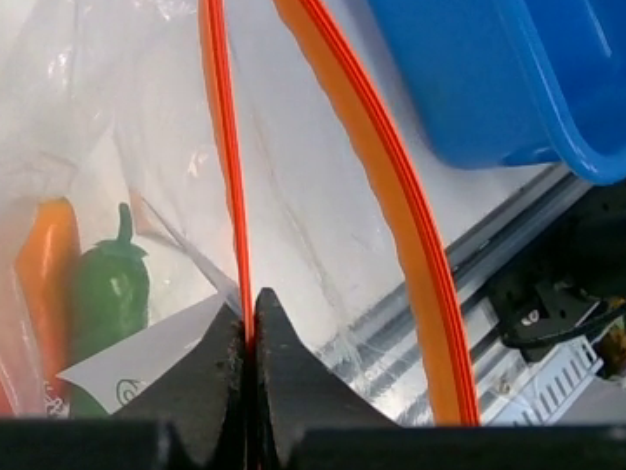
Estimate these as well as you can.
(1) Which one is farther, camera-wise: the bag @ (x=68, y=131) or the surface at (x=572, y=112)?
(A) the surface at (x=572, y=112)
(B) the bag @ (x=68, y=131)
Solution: A
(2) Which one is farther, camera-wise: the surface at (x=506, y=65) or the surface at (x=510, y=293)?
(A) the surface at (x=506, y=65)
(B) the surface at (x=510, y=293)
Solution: B
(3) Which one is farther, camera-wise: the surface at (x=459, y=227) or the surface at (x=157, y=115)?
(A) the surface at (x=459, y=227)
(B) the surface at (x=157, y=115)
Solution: A
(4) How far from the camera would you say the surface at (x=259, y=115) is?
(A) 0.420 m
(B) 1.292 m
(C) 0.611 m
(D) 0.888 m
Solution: A
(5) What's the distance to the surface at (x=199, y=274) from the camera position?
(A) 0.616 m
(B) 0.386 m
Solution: B
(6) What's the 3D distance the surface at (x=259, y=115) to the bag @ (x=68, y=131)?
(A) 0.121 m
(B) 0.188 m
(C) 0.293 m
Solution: A
